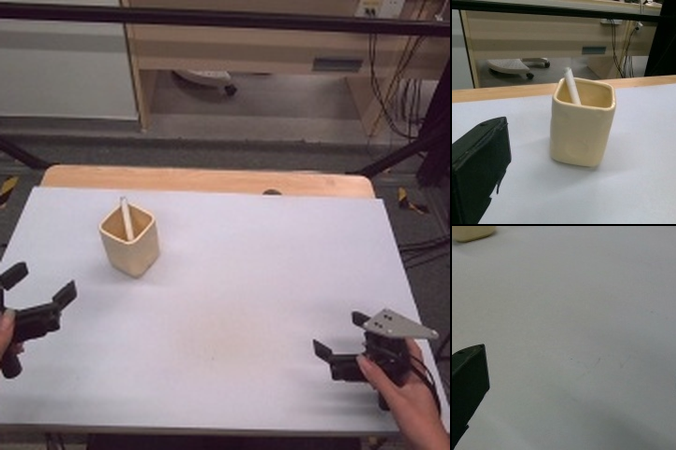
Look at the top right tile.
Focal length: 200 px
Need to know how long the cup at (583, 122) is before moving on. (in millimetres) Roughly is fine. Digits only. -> 129
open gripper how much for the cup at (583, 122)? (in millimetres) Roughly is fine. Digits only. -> 77
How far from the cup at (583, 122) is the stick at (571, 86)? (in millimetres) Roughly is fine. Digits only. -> 64
